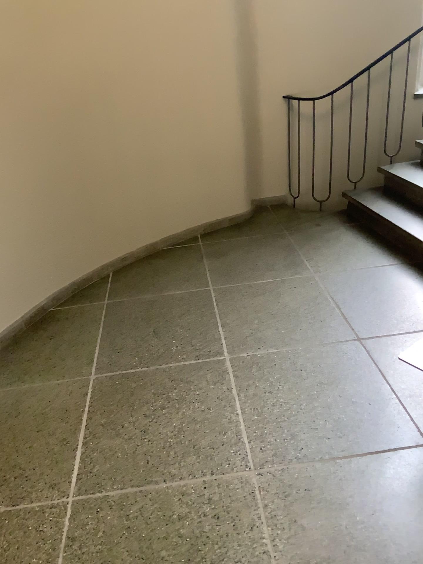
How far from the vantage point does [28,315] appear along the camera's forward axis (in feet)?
9.10

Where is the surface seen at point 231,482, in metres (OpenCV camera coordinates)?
(0.08, 0.75, 1.70)

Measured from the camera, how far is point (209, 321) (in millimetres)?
2654

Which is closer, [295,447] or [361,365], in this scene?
[295,447]

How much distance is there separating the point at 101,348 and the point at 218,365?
2.17ft

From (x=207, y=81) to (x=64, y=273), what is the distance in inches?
67.2

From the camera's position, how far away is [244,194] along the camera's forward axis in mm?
4055

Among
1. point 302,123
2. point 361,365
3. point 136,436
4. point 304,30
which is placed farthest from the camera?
point 302,123

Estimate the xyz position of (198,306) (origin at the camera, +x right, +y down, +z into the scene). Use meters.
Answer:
(-0.07, 0.18, 2.81)

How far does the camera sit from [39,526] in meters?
1.62

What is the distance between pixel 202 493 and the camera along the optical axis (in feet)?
5.47

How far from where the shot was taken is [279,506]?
1.60 metres

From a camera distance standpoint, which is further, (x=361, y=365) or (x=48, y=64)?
(x=48, y=64)

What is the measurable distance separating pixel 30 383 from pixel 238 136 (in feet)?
7.98

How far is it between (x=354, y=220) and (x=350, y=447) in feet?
7.77

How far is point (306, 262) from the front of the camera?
3199 millimetres

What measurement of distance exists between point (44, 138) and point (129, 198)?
0.78 m

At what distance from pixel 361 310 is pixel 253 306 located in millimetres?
608

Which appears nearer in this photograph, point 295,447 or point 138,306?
point 295,447

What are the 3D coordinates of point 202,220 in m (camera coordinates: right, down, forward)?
(-0.06, -0.45, 3.81)

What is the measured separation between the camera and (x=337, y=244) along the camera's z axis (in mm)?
3416

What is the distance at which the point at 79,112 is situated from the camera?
2855 millimetres

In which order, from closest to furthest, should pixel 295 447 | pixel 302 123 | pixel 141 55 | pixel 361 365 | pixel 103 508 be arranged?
pixel 103 508 < pixel 295 447 < pixel 361 365 < pixel 141 55 < pixel 302 123
